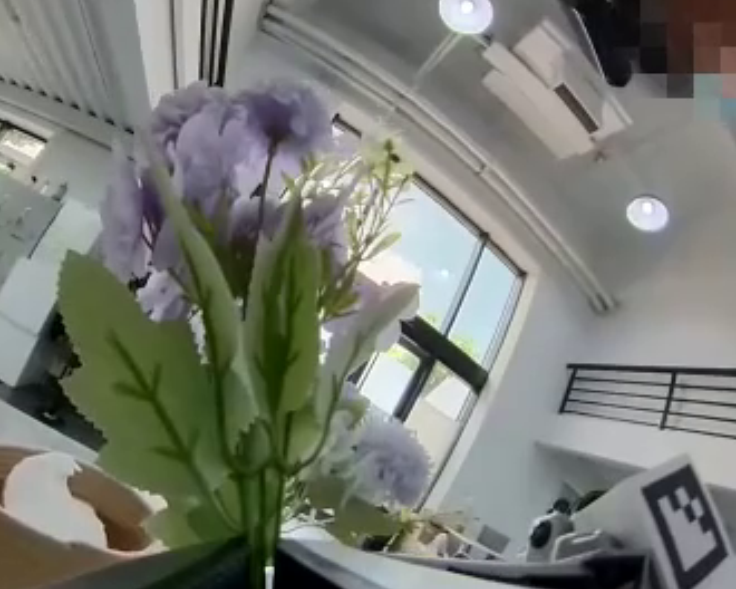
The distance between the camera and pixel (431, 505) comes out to 3.87 m.
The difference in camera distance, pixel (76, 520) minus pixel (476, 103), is -4.28 m.
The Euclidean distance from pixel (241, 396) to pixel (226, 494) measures 0.03 m.
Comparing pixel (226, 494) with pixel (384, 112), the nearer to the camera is pixel (226, 494).
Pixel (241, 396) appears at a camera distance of 0.09 m.
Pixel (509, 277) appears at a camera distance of 5.35 m.
